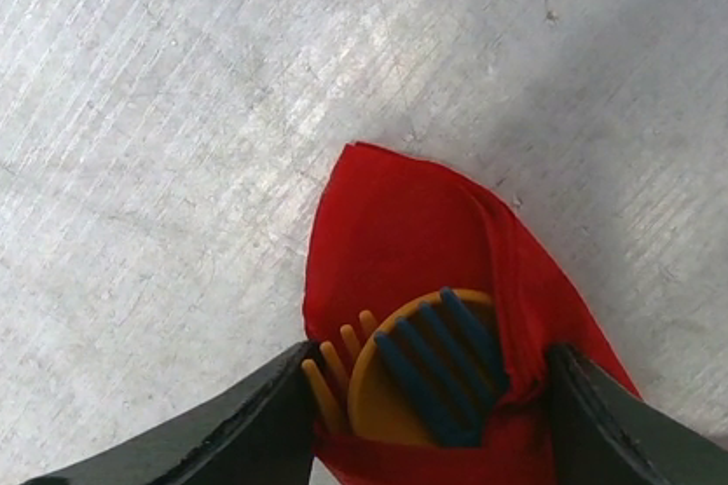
Input: What gripper opening do I need for the blue fork at x=467, y=374? Use cm. Digits only.
Output: 2.1
Input: How far is the blue fork at x=467, y=374 from where the picture was taken? Use cm. Digits only.
Output: 13.7
